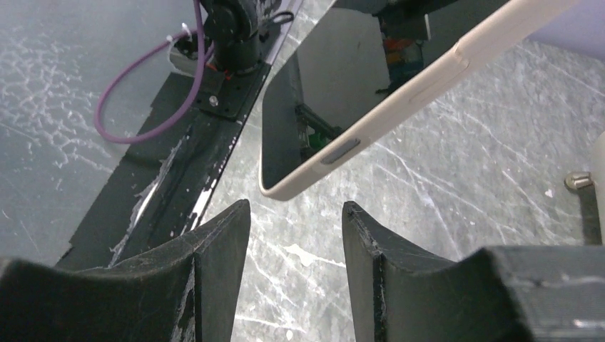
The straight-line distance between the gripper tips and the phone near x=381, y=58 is three inches.
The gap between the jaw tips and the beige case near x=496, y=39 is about four inches.
